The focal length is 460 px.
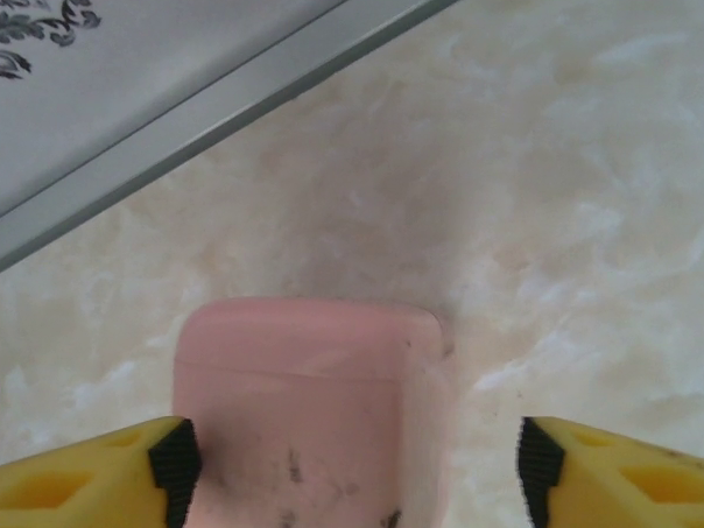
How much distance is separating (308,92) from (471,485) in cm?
15.8

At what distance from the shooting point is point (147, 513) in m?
0.074

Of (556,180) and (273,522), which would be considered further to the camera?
(556,180)

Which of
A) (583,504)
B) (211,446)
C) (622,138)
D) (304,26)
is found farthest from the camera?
(304,26)

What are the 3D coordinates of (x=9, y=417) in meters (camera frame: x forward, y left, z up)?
(0.207, 0.155, -0.070)

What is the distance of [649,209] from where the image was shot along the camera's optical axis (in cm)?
14.8

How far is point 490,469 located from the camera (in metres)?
0.151

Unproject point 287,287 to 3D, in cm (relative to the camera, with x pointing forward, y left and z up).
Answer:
(17.8, 2.5, -0.9)

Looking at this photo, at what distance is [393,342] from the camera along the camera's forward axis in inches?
3.39

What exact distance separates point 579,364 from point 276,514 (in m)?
0.109

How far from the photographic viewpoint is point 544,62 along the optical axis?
0.532 ft

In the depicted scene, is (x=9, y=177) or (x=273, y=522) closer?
(x=273, y=522)

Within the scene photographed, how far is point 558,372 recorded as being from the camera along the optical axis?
0.149 metres

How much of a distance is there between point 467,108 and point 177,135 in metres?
0.123

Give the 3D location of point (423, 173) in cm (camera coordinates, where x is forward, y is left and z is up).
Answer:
(16.9, -2.6, 3.3)

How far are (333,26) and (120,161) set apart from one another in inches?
4.39

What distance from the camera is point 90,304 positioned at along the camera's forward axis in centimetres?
20.2

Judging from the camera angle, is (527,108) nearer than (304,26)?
Yes

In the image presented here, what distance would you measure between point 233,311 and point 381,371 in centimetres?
3.3

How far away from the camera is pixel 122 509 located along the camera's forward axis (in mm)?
67

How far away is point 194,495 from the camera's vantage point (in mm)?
92

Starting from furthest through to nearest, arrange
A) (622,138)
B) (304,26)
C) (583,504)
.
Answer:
(304,26)
(622,138)
(583,504)
